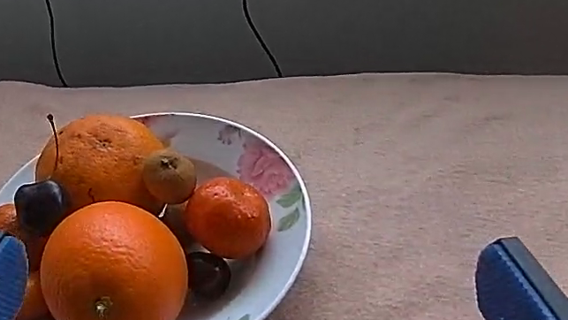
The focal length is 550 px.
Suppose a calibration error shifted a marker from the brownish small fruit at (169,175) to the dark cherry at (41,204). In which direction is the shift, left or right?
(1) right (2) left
2
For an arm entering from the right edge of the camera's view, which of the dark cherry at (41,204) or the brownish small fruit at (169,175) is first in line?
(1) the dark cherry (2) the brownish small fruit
2
